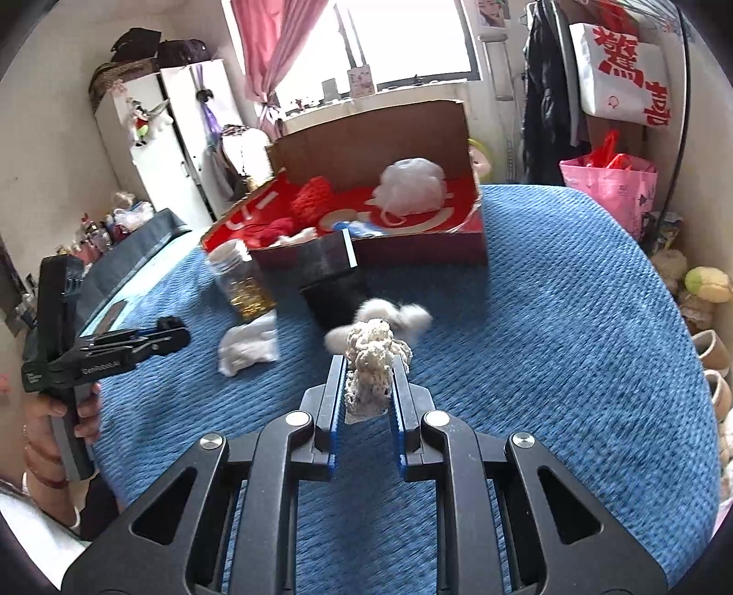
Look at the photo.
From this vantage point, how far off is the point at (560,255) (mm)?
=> 234 millimeters.
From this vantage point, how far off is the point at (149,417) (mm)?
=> 196 millimeters.
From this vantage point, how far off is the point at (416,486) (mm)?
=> 125 millimeters.
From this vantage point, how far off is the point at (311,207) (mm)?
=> 397 millimeters.
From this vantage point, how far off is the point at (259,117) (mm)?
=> 1893 millimeters.
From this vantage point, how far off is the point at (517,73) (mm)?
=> 1107 millimeters.
